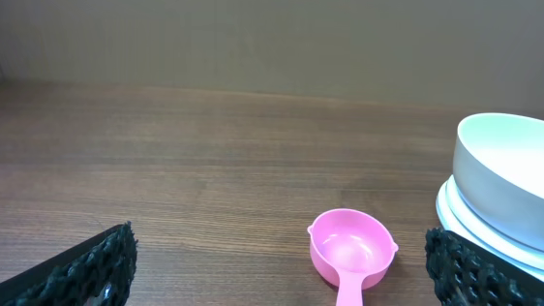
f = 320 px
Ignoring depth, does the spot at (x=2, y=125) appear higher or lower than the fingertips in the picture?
higher
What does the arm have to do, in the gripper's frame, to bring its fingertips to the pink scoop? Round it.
right by 6cm; down by 16cm; forward by 15cm
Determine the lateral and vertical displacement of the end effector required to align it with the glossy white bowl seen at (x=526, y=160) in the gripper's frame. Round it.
right by 27cm; down by 11cm
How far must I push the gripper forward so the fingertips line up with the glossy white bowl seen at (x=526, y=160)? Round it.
24cm
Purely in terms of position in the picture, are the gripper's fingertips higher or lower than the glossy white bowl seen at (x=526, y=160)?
lower
